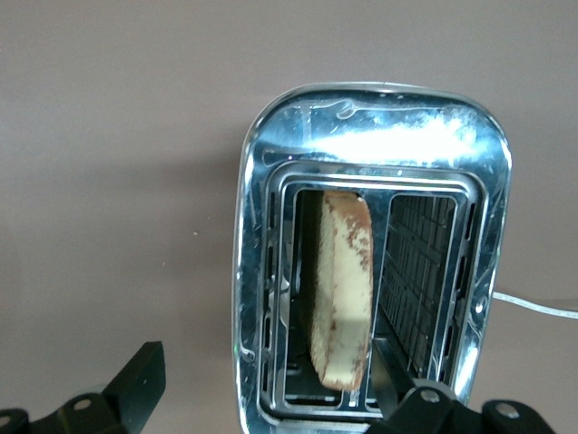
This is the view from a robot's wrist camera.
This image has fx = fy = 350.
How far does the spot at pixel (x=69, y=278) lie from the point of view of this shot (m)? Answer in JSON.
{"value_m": 0.397}
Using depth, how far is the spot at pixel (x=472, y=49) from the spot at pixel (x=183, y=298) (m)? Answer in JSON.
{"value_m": 0.401}
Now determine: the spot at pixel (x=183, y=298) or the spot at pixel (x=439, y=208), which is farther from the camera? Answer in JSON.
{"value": "spot at pixel (x=183, y=298)"}
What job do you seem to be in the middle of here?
Toasting bread
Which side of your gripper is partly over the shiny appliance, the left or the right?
The right one
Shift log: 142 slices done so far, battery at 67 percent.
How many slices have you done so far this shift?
I have done 142 slices so far.
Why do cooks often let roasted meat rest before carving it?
Resting helps the meat hold on to its juices when it is cut.
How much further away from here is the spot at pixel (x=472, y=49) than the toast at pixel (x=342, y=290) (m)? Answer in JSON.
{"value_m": 0.184}
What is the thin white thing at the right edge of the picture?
A power cord
